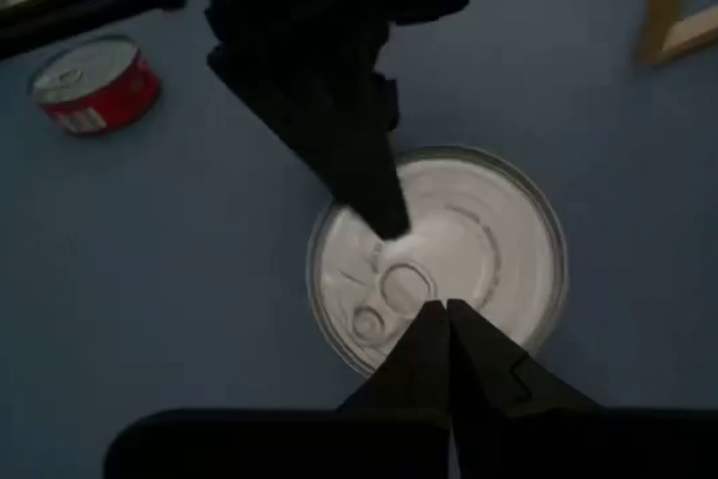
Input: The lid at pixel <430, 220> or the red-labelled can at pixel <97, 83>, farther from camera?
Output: the red-labelled can
